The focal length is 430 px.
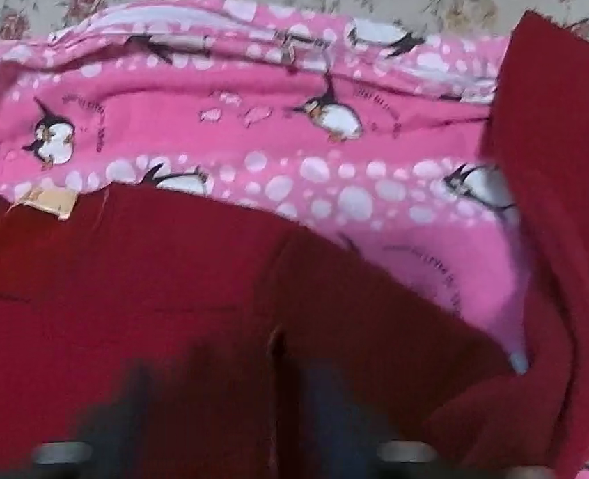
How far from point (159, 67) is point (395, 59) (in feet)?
0.483

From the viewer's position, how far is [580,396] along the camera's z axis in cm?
11.0

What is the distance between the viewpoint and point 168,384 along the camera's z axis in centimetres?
15.2

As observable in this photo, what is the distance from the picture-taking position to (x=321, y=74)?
0.255 meters

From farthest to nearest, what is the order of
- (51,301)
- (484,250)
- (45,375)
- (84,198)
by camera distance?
(84,198)
(484,250)
(51,301)
(45,375)

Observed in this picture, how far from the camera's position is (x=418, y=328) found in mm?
169

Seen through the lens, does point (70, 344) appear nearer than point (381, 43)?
Yes

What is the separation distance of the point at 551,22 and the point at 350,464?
323mm

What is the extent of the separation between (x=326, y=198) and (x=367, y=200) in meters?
0.023

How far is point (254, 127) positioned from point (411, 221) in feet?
0.350

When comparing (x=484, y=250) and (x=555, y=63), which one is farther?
(x=555, y=63)

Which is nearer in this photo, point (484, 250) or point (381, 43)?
point (484, 250)

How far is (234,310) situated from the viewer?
0.176m

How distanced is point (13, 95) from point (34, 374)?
7.85 inches

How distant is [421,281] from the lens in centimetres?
19.6

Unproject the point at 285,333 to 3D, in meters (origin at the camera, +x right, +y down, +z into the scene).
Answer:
(-0.003, 0.037, 0.167)

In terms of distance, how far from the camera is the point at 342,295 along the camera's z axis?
0.587 feet

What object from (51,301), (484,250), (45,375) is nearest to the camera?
(45,375)

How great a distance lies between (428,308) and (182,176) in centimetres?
15.3

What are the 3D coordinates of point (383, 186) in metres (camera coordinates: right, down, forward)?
(0.052, -0.030, 0.242)

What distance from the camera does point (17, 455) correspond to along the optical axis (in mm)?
128

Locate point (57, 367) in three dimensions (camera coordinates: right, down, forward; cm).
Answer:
(-10.0, 5.5, 15.7)

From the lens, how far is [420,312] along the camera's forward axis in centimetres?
17.4
